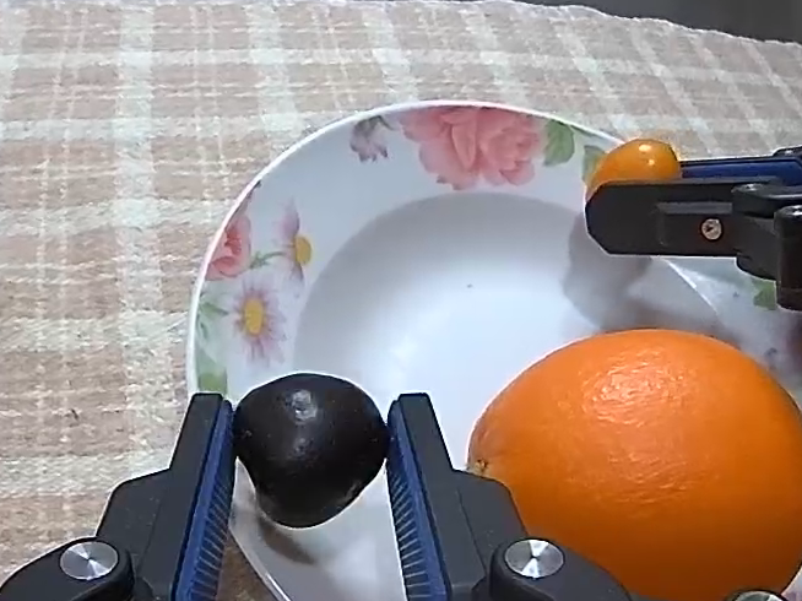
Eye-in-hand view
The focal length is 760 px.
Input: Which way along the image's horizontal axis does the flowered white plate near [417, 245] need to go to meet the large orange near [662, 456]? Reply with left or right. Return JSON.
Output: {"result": "right"}
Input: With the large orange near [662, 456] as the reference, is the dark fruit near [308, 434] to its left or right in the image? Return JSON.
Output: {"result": "left"}
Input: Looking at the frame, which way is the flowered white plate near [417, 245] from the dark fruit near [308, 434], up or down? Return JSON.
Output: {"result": "up"}
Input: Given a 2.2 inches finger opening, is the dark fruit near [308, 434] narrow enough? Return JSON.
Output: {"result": true}
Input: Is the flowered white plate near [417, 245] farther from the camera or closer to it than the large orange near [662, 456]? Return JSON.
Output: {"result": "farther"}
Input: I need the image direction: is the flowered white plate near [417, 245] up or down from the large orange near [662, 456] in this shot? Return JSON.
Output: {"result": "up"}
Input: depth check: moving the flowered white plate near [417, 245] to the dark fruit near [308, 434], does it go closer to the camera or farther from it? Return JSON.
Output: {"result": "closer"}
